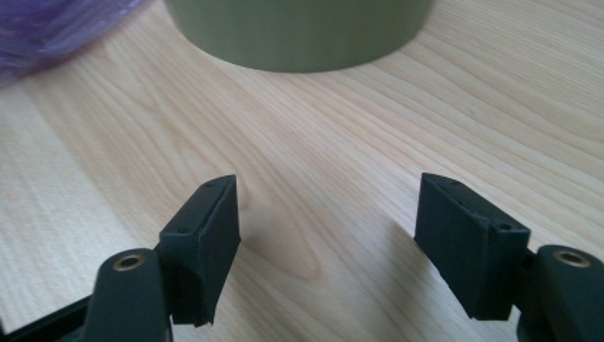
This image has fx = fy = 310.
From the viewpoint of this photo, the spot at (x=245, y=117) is 13.9 centimeters away.
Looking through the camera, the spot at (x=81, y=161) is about 12.6 centimeters away.
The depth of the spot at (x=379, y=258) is 10.5 centimeters.
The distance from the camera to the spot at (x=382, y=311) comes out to 9.6 centimeters.
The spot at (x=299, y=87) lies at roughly 14.9 centimeters from the camera.
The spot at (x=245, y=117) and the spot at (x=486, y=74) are 12.1 centimeters apart.
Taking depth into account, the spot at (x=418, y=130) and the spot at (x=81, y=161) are 14.2 centimeters apart.
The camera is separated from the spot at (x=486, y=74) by 15.5 centimeters.
